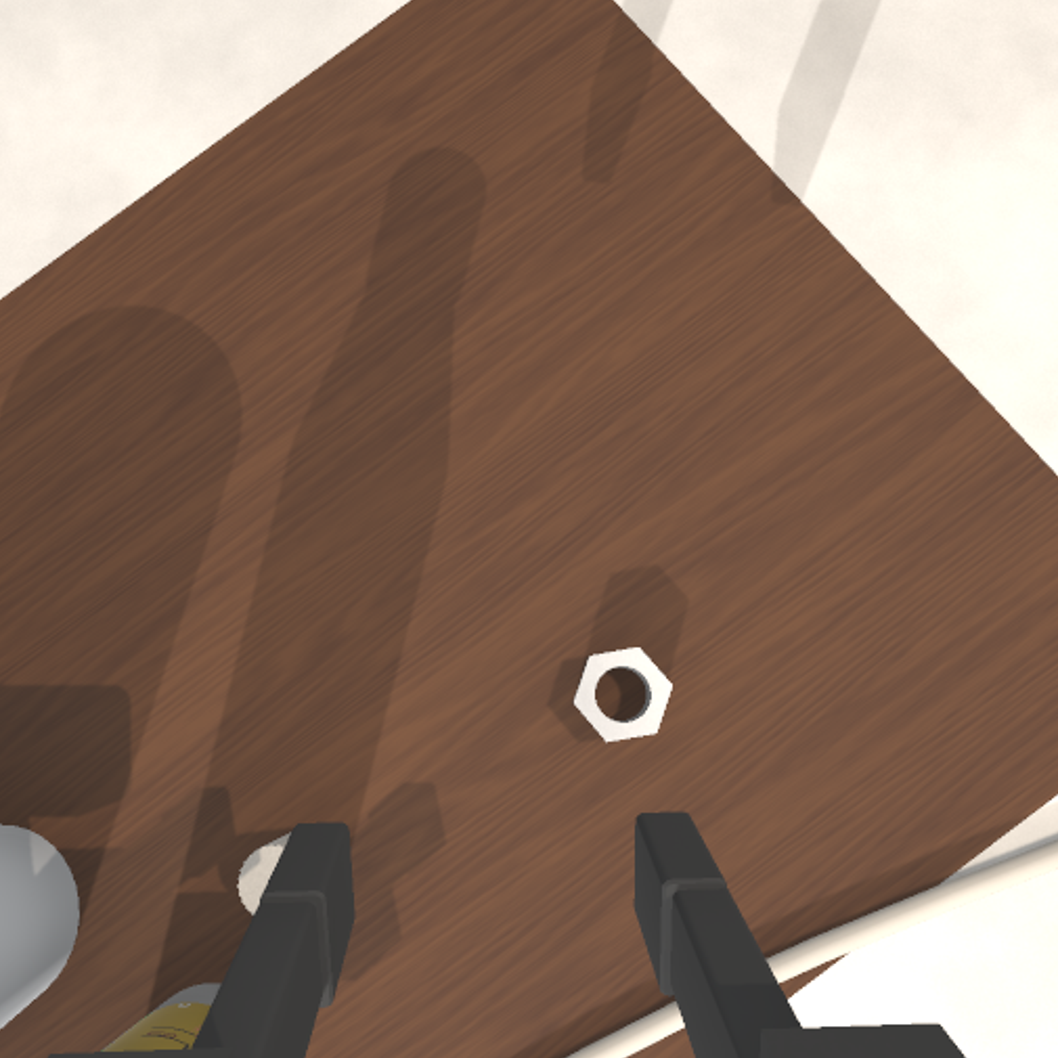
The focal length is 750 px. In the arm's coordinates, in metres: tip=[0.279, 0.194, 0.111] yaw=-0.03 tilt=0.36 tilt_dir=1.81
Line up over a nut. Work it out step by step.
Nut: at (654, 702)
Going straight down, the gripper lands at: (524, 792)
Gap right in the picture ≈ 0.040 m
Gap up in the picture ≈ 0.027 m
Picture right, in the arm's axes = (cos(yaw), sin(yaw)) = (cos(-0.03), sin(-0.03)) = (1.000, -0.030)
Picture up, in the arm's axes = (-sin(yaw), cos(yaw)) = (0.030, 1.000)
Move = gap right × picture right + gap up × picture up = 0.040 × (1.000, -0.030) + 0.027 × (0.030, 1.000) = (0.041, 0.026) m
Target = tip + move = (0.279, 0.194) + (0.041, 0.026) = (0.320, 0.220) m
Distance to move = √(0.041² + 0.026²) = 0.049 m
Lined up to begin with (within 0.02 m)? 0.049 ≥ 0.02, so no
